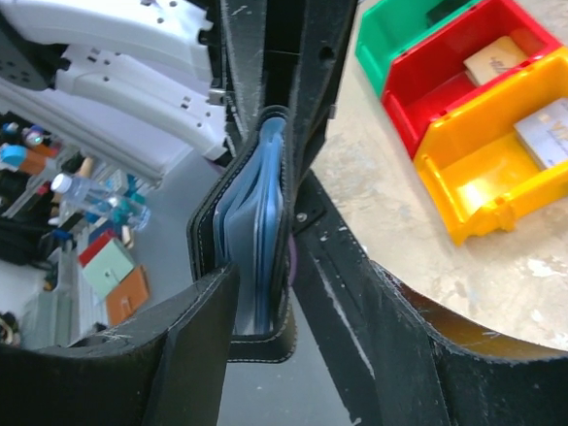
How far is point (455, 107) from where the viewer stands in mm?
396

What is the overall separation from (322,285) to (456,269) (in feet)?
0.549

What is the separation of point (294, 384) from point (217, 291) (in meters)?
0.400

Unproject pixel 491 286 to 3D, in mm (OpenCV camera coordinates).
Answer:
(216, 77, 384)

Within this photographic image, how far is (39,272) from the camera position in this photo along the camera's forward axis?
2.815 metres

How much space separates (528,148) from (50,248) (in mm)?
3082

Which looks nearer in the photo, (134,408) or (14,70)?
(134,408)

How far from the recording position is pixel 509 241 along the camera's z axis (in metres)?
0.390

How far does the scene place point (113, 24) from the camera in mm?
324

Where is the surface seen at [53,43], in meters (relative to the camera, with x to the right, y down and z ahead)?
(-0.224, -0.166, 0.382)

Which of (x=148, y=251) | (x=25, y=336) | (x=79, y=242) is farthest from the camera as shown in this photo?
(x=25, y=336)

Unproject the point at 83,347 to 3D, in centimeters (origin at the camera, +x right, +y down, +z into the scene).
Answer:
(-3.4, 2.3, 6.5)

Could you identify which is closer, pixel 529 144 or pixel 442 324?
pixel 442 324

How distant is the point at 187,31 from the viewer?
311 millimetres

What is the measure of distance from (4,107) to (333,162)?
538mm

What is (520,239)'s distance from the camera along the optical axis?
38.4cm

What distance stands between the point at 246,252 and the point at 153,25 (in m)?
0.260

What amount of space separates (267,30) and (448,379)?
0.570 ft

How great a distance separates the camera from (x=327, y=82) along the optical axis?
18.6 centimetres

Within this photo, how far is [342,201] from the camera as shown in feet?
1.775

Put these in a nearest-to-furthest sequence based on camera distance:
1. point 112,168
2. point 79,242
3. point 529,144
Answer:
1. point 529,144
2. point 79,242
3. point 112,168

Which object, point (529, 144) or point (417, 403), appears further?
point (529, 144)

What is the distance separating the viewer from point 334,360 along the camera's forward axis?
1.466 feet
